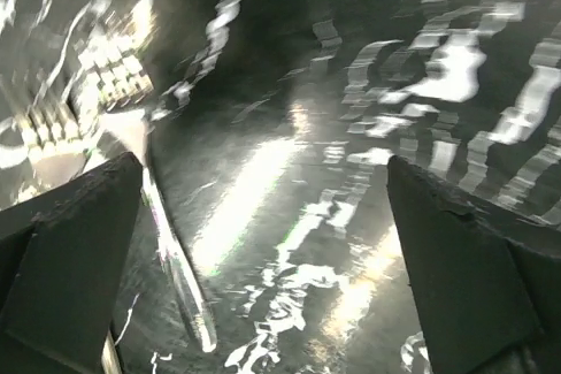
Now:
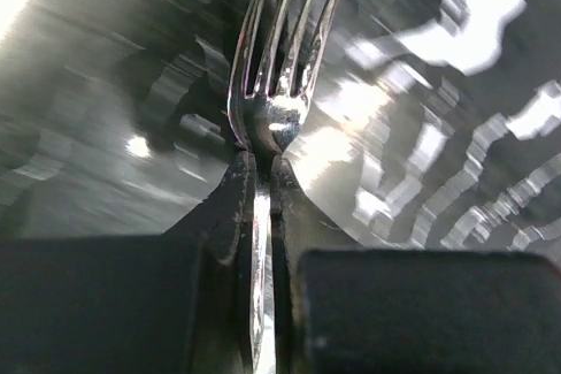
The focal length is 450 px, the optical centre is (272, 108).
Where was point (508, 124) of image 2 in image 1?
[490, 137]
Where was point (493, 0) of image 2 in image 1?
[460, 60]
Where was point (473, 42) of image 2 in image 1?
[455, 83]
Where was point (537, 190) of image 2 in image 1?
[531, 183]
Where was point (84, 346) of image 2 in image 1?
on the gripper
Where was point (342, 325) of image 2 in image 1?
on the gripper
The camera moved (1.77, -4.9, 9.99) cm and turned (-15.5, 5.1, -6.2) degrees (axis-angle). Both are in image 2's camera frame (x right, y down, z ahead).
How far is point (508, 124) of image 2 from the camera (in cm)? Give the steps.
In image 1: (490, 137)
Lens distortion: small
Without the rotation = (490, 137) rotated by (15.5, -5.1, 6.2) degrees = (447, 36)
Disparity in y = 36 - 124 = -88 px
Pixels from centre = 36 - 108 = -72 px
Depth = (focal length × move down - pixels from centre × move ahead) / disparity = (450 × (-4.9) - (-72) × 9.99) / (-88) = (-2205 - (-719.28)) / (-88) = -1485.72 / (-88) = 16.9 cm
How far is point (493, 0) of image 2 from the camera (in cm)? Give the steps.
In image 1: (460, 60)
Lens distortion: small
Without the rotation = (460, 60) rotated by (15.5, -5.1, 6.2) degrees = (435, -46)
Disparity in x = 435 - 493 = -58 px
Pixels from centre = 435 - 272 = 163 px
Depth = (focal length × move right - pixels from centre × move ahead) / disparity = (450 × 1.77 - 163 × 9.99) / (-58) = (796.5 - 1628.37) / (-58) = -831.87 / (-58) = 14.3 cm
